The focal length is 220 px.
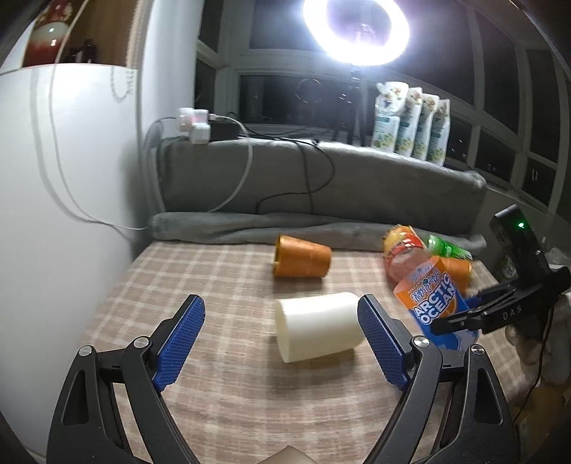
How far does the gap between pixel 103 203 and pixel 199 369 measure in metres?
0.345

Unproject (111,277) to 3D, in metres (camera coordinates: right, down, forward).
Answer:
(-0.344, 0.082, 0.342)

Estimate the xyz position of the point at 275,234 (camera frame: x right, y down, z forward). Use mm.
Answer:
(-11, -6, 431)

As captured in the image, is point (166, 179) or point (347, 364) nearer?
point (347, 364)

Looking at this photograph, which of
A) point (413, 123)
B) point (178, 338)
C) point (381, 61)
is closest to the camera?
point (178, 338)

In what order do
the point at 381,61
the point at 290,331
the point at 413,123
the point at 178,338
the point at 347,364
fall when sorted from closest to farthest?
the point at 178,338
the point at 290,331
the point at 347,364
the point at 381,61
the point at 413,123

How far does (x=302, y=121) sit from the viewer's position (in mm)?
1076

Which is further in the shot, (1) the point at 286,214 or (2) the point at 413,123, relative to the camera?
(2) the point at 413,123

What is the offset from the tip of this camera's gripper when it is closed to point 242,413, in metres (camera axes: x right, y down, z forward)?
(-0.039, 0.143, 0.036)

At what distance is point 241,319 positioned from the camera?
0.280 meters

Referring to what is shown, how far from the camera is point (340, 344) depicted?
0.212 meters

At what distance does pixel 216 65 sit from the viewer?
2.585 feet

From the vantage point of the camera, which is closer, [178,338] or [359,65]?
[178,338]

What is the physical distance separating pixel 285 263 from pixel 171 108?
538 millimetres

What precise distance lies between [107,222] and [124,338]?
0.784ft

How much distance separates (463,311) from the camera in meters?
0.161

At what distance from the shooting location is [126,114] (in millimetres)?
321

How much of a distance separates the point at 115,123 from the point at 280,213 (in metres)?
0.402

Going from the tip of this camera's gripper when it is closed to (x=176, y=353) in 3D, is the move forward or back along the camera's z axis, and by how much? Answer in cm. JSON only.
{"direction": "back", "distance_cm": 5.6}

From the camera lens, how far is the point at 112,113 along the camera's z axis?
0.917 ft

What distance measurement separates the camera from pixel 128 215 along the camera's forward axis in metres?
0.400

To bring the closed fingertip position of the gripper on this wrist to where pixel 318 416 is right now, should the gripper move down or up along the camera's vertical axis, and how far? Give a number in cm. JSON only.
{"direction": "down", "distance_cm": 14.8}

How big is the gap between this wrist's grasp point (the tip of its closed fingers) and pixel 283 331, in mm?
109

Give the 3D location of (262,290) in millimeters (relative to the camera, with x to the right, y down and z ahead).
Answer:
(-29, 82, 332)

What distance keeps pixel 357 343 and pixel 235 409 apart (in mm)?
154

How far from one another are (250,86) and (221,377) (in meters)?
1.235

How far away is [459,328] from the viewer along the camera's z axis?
0.502 ft
